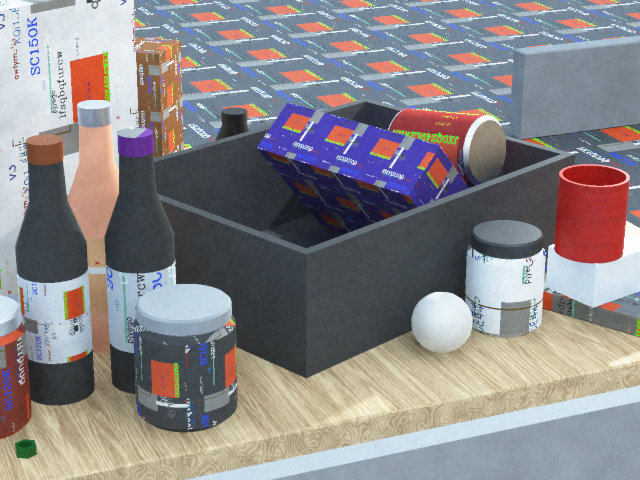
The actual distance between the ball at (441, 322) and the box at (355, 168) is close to 21 cm.
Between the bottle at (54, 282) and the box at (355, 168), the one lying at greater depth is the box.
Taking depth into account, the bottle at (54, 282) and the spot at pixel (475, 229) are 41 cm apart.
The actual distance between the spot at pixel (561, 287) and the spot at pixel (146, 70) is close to 49 cm.
